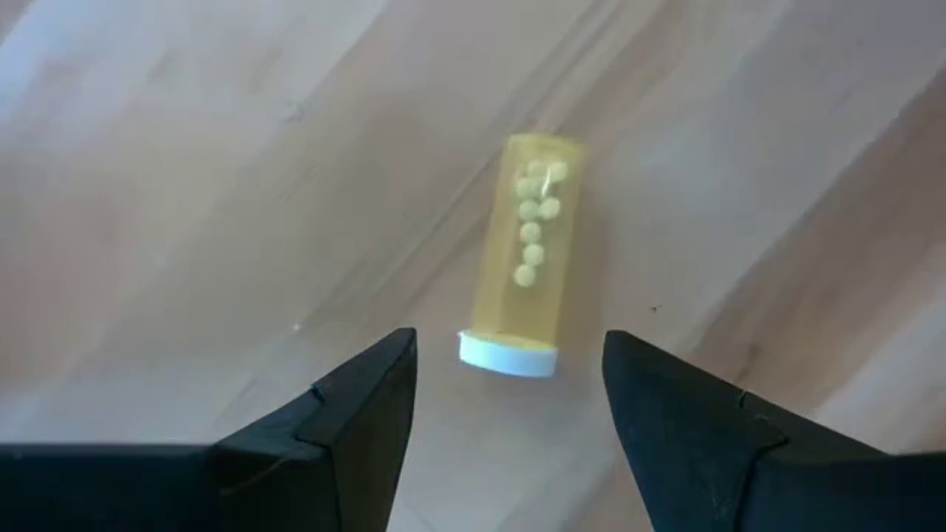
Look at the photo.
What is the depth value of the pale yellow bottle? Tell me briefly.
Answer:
14.8 cm.
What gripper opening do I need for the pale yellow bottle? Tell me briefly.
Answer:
That'd be about 2.6 cm.
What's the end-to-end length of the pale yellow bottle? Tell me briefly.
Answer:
That's around 7.3 cm.
